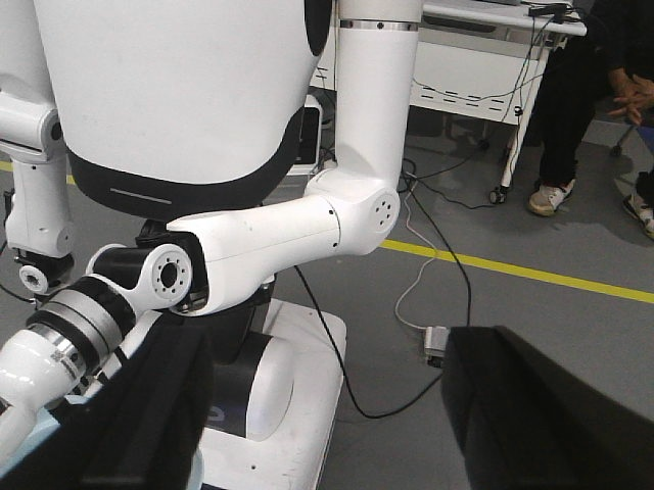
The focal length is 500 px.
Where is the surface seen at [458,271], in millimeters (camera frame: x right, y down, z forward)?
(480, 154, 1837)

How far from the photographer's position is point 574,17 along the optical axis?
72.10 inches

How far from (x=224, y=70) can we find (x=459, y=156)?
2278mm

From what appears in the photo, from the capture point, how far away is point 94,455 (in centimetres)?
7.7

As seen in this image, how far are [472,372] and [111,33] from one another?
48.9 centimetres

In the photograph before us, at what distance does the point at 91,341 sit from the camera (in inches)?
14.24

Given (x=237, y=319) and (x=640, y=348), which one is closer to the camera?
(x=237, y=319)

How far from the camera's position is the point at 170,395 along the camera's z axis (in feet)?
0.303

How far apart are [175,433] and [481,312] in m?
1.694

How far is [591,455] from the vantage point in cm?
7.4

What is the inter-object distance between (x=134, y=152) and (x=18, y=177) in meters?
0.300

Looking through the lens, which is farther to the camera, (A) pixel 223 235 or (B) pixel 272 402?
(B) pixel 272 402

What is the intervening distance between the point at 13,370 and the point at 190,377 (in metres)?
0.303

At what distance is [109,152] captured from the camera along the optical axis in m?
0.551

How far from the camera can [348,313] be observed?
1616mm

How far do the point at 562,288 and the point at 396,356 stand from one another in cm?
73.7

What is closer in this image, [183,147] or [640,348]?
[183,147]

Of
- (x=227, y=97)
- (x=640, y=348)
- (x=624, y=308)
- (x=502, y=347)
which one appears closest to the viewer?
(x=502, y=347)

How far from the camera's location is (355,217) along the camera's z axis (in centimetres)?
54.8

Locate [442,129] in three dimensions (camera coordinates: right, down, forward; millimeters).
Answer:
(667, -572, 2891)

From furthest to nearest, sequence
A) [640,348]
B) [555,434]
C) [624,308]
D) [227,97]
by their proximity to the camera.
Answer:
[624,308] → [640,348] → [227,97] → [555,434]

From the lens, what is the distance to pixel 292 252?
0.508m

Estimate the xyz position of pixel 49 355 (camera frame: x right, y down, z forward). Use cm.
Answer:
(-18.7, 8.6, 34.4)
